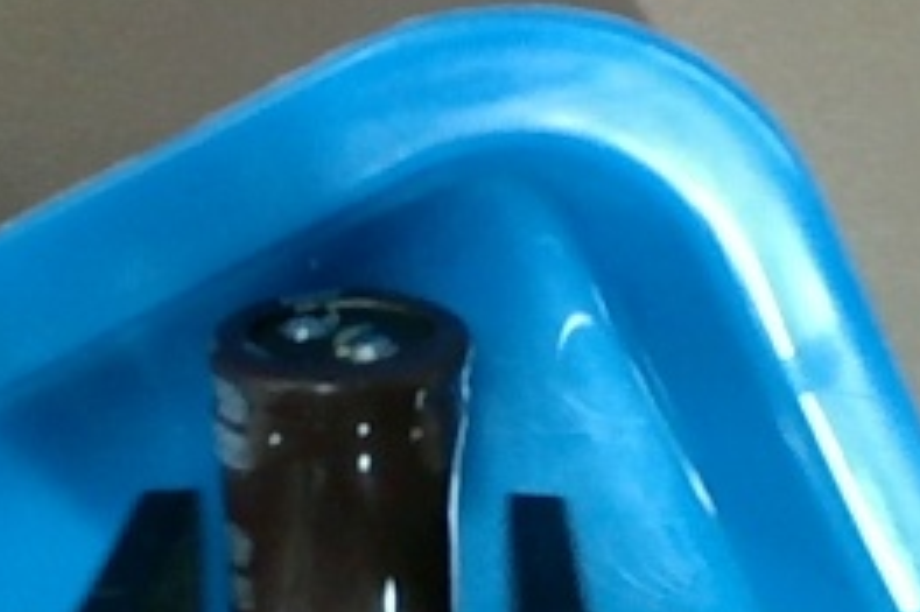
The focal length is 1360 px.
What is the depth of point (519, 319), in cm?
16.7
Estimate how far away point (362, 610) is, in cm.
13.0
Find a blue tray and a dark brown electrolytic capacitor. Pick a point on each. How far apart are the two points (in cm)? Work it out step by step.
Blue tray: at (722, 292), depth ≈ 14.3 cm
Dark brown electrolytic capacitor: at (334, 386), depth ≈ 12.5 cm
Gap across the image ≈ 4.0 cm
Depth gap = 14.3 - 12.5 = 1.8 cm
Distance = sqrt(gap across the image^2 + depth gap^2) = sqrt(4.0^2 + 1.8^2) = 4.4 cm
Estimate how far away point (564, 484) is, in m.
0.173
